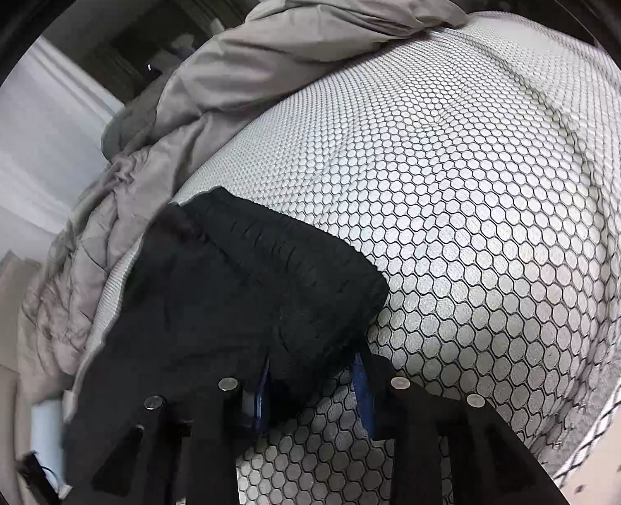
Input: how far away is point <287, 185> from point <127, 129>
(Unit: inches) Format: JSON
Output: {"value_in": 22.7}
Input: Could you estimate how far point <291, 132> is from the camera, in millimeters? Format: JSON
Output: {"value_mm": 281}
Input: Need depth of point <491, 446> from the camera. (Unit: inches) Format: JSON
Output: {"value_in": 1.6}
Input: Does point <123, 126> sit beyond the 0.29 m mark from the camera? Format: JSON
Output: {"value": true}
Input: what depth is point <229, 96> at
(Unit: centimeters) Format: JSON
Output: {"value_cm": 37.0}
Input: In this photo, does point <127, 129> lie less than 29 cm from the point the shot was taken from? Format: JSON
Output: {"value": false}
